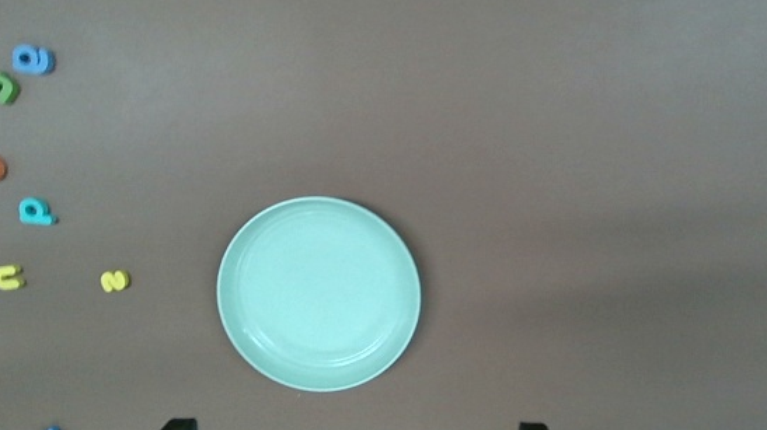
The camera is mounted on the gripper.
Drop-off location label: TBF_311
Teleop here, how wide is the green plate at pixel column 318, row 293 so I can set the jaws, in centimetres? Roughly is fine. Just the number. Answer: 20
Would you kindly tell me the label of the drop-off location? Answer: The drop-off location label is TBF_311.
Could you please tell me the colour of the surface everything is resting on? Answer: Greyish brown
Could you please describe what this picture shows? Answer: A round, pale green plate sits on a plain brownish surface, with several small colourful letter-shaped pieces scattered along the left side.
